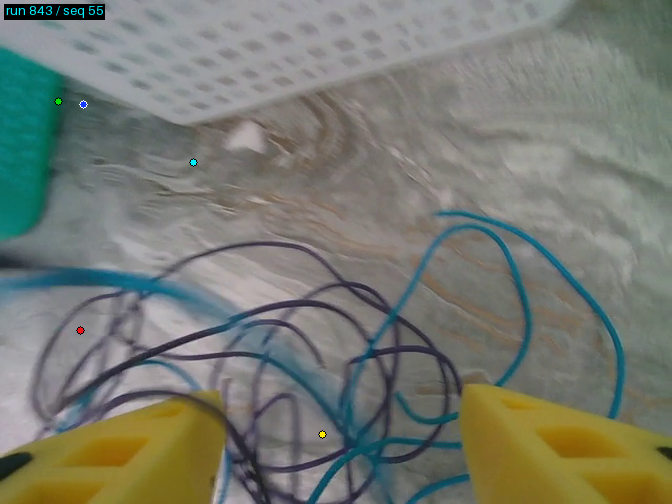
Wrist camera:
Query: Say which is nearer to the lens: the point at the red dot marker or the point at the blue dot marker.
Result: The point at the red dot marker.
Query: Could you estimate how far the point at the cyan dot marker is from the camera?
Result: 8.3 inches.
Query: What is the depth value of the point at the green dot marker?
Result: 9.9 inches.
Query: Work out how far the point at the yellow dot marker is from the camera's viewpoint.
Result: 5.8 inches.
